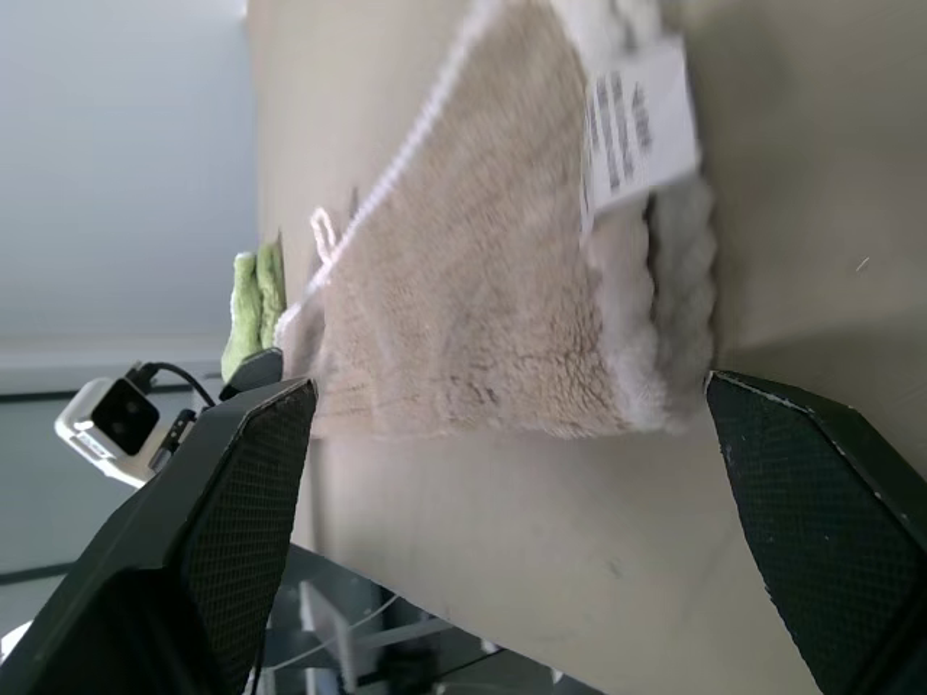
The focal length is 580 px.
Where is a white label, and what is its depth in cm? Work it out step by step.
Location: (635, 128)
Opposite edges: (583, 141), (692, 125)
Size in the image = √((692 − 583)² + (141 − 125)²) = 110 px
Real size ≈ 2.0 cm
Depth = focal length × real size ÷ size in the image = 580 × 2.0 ÷ 110 = 10.5 cm
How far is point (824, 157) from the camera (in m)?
0.082
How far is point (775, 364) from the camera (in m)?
0.091
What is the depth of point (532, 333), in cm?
12.8
